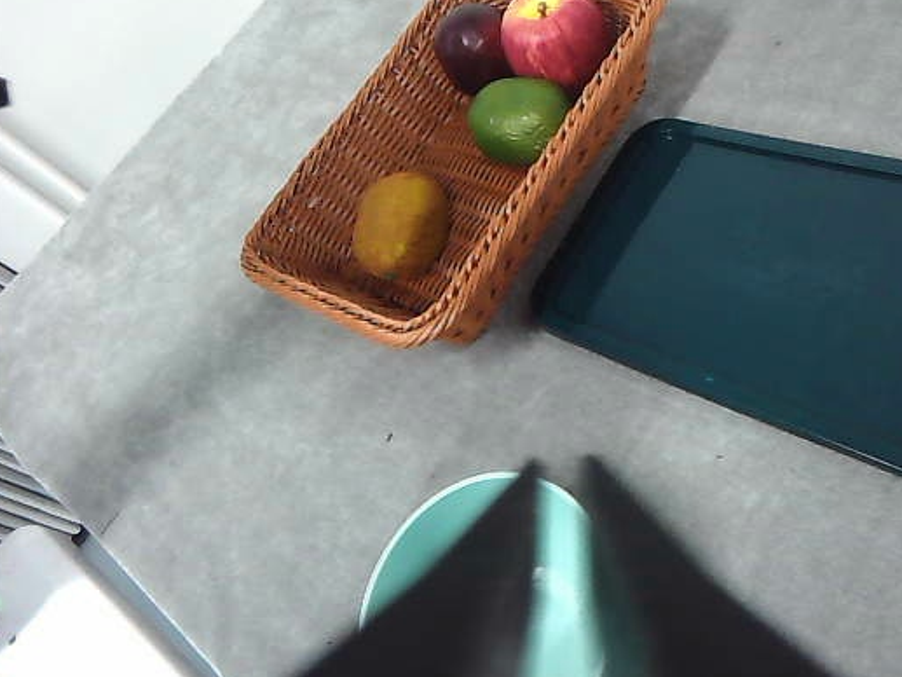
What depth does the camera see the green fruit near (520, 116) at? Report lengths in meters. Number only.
0.479
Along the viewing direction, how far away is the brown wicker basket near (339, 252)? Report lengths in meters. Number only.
0.548
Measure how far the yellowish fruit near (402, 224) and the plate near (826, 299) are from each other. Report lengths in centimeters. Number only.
24.8
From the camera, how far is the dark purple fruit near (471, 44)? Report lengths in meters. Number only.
0.527
